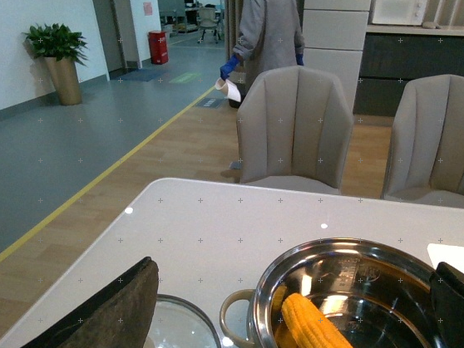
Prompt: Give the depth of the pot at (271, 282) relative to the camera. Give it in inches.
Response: 15.3 in

